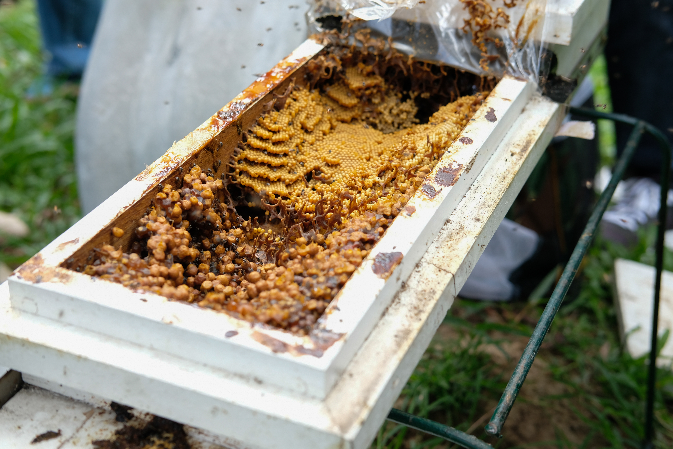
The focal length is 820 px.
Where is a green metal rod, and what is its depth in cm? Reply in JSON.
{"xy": [560, 290], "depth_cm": 79.0}
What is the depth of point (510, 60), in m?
0.87
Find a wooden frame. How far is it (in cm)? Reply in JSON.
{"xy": [223, 330], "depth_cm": 61.9}
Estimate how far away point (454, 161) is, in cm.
74.2
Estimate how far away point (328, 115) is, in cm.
90.7
